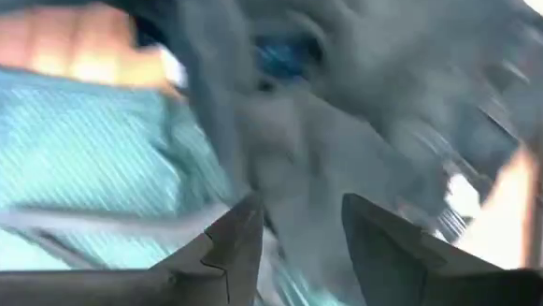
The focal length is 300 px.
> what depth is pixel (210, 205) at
13.3 in
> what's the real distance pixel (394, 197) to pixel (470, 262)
12.0 in
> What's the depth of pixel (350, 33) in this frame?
13.2 in
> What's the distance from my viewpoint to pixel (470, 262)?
2.3 in
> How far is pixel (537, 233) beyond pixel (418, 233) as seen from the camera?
11.6 in
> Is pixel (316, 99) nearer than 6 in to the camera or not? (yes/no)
no
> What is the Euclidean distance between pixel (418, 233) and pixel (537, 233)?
16.7 in
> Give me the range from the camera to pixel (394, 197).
13.6 in
